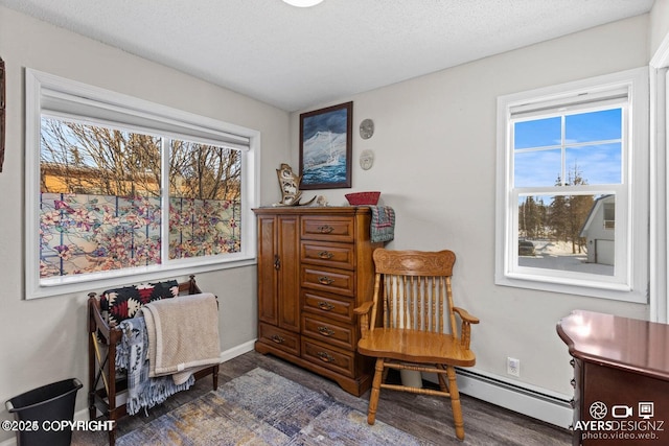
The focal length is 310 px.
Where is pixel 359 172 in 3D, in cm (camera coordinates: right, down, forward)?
(23, -47, 293)

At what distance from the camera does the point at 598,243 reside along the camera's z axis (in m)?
1.98

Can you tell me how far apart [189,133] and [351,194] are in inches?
57.6

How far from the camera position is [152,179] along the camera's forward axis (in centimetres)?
247

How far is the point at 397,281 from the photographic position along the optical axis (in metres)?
2.48

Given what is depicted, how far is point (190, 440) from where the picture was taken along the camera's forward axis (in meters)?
1.87

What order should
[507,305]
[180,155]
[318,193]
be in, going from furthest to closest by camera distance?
[318,193]
[180,155]
[507,305]

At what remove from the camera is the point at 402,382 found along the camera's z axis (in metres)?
2.40

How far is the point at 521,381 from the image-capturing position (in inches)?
84.0

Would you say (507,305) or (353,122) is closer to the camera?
(507,305)

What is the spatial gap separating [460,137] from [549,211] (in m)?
0.80

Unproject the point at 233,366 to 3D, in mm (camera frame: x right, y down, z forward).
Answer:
(-891, 1265, 2768)

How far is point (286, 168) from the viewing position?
315cm

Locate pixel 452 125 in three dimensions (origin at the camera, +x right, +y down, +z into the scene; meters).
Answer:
(0.90, -0.74, 2.40)

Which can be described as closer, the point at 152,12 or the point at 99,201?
the point at 152,12

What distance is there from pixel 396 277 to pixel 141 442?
1.95 metres

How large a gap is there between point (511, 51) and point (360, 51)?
3.42 feet

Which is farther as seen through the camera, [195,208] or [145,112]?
[195,208]

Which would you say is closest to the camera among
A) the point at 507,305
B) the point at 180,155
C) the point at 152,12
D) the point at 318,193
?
the point at 152,12

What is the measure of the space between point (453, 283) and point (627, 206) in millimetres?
1144

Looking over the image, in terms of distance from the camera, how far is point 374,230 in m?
2.40

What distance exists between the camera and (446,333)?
7.90 feet

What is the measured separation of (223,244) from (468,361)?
2.27m
